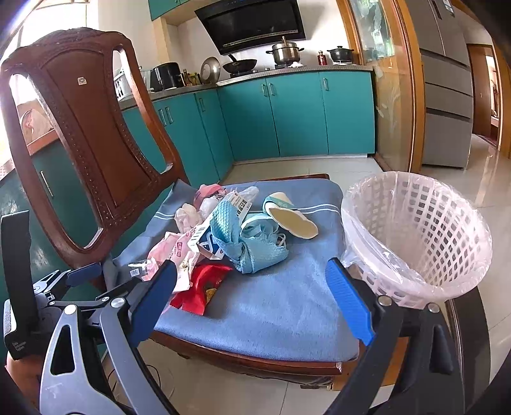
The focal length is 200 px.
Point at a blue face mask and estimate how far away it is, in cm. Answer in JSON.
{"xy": [254, 250], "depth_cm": 26.3}
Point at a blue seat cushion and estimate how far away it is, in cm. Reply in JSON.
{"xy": [281, 312], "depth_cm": 20.9}
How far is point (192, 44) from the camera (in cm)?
149.8
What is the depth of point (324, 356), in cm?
14.7
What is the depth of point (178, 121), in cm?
99.9
